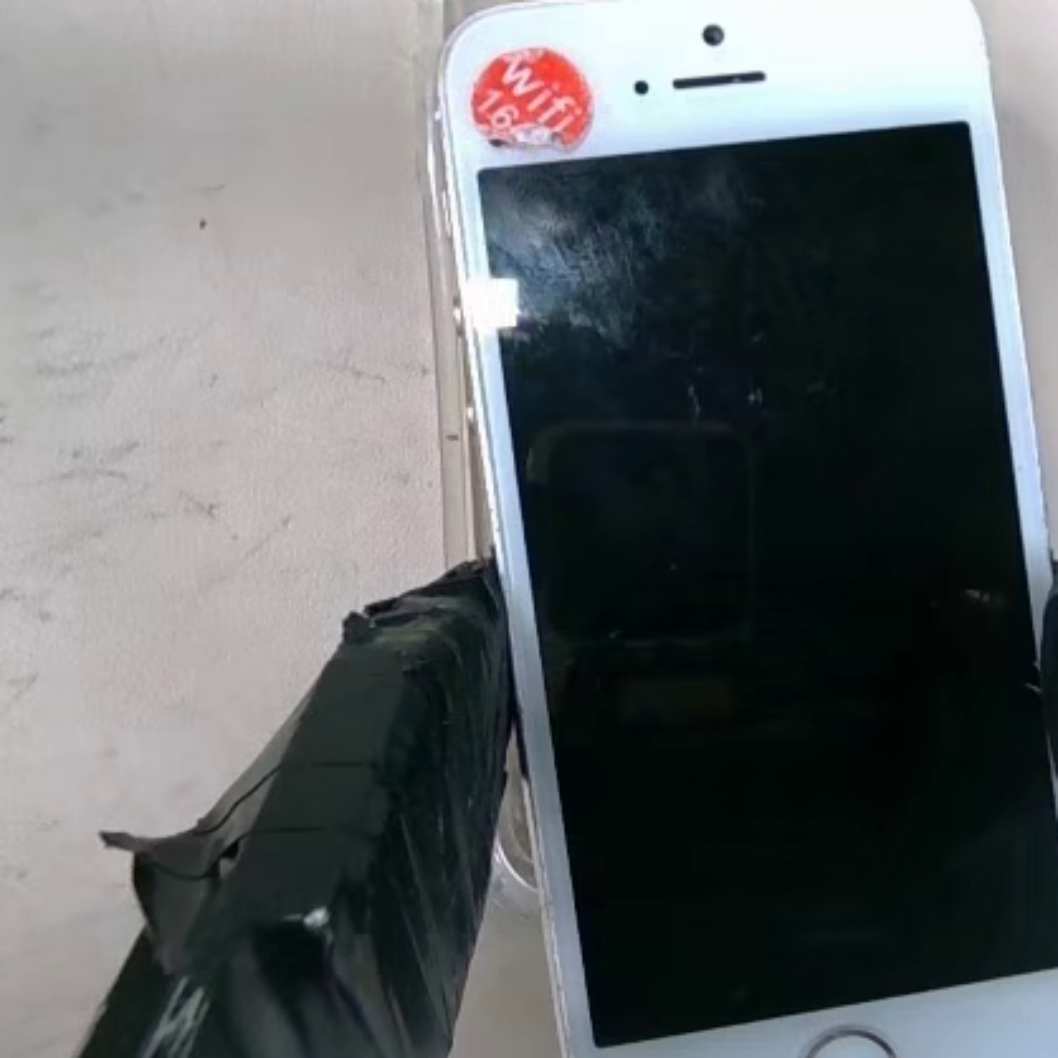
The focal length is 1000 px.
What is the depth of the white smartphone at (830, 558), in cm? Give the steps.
Real size ≈ 5.3 cm
Opposite edges: (506, 602), (1046, 530)
Apparent size = √((1046 − 506)² + (602 − 530)²) = 545 px
Depth = focal length × real size ÷ apparent size = 1000 × 5.3 ÷ 545 = 9.7 cm
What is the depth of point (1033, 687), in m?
0.10
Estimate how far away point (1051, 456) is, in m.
0.11
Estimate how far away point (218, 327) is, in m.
0.10
